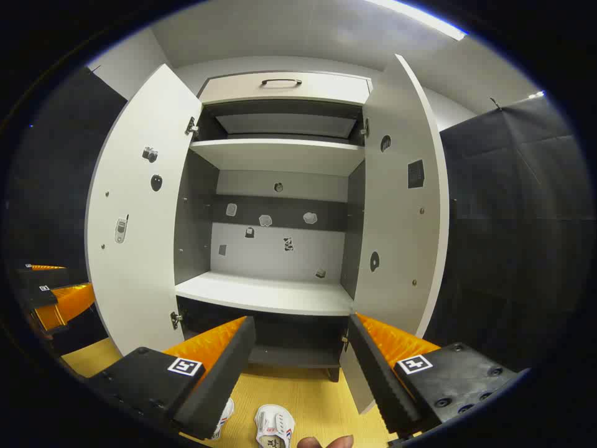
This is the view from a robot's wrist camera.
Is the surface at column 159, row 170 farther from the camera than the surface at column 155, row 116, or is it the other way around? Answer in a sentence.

The surface at column 159, row 170, it's more distant.

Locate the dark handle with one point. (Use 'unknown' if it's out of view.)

column 281, row 81

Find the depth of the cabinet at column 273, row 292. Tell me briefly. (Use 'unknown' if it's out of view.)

About 53.0 centimeters.

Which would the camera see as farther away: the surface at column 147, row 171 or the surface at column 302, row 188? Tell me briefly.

Farther: the surface at column 302, row 188

